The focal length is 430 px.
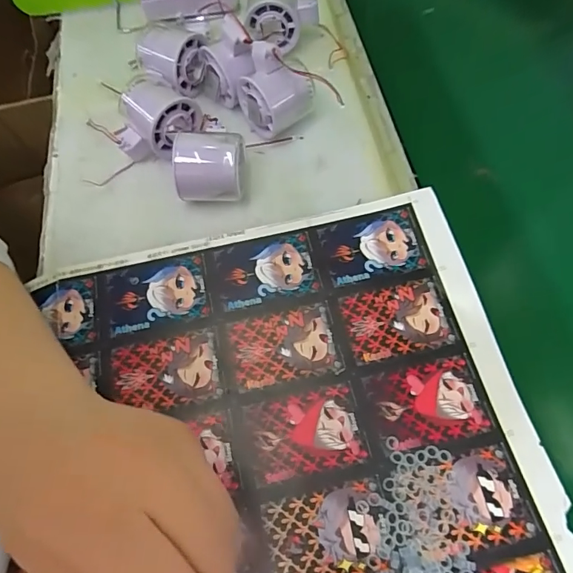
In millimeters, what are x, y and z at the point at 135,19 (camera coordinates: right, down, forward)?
(-177, -314, 510)

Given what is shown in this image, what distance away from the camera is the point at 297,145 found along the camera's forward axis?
430 millimetres

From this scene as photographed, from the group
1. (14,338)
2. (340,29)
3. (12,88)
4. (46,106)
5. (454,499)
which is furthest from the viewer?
(12,88)

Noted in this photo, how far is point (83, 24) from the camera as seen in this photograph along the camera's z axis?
1.716 feet

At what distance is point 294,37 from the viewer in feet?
1.556

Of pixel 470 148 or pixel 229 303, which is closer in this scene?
pixel 229 303

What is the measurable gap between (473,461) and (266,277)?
0.673 feet

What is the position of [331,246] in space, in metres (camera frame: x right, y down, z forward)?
(0.039, -0.035, 0.375)

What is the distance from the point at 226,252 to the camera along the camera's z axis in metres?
0.374

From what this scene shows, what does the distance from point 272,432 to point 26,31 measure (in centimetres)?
86.4

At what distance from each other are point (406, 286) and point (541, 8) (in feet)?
2.867

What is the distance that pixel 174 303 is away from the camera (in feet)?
1.170

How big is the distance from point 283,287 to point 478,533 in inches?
8.64

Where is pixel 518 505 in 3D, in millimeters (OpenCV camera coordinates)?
(154, 146, 288)

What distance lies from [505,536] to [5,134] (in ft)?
2.896

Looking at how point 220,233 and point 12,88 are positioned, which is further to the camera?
point 12,88

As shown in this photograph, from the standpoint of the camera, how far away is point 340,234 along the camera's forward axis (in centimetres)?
37.9

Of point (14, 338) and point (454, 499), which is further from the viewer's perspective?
point (454, 499)

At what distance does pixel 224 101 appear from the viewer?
44.9 centimetres

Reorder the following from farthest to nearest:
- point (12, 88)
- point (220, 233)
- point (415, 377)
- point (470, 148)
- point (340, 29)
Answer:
point (470, 148) → point (12, 88) → point (340, 29) → point (220, 233) → point (415, 377)

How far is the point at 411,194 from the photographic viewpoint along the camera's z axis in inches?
15.15

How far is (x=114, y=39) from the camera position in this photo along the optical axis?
1.696 ft

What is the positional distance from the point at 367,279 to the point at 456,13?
3.282 feet
